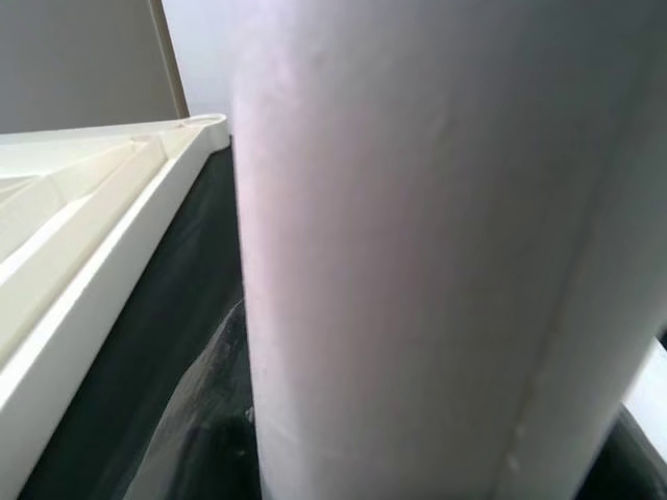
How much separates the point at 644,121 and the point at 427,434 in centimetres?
4.4

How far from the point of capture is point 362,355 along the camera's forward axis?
0.052 metres

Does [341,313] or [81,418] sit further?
[81,418]

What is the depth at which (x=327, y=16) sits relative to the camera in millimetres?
42

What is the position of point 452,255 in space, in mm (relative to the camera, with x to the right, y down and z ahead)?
(13, 1, 46)

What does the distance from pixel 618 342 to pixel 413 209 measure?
0.119ft

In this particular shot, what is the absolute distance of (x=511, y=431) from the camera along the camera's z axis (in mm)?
57

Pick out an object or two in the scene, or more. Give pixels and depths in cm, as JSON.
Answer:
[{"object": "leg", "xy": [417, 251], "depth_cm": 4.6}]

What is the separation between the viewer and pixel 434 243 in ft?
0.150

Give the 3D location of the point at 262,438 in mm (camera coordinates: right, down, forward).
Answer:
(-11, 29, 62)

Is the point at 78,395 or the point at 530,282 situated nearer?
the point at 530,282

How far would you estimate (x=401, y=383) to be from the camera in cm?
5.3

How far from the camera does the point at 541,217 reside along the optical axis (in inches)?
1.74

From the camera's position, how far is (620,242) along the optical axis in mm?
47

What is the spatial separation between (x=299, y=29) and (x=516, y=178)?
27 millimetres

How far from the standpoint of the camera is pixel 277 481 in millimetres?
62
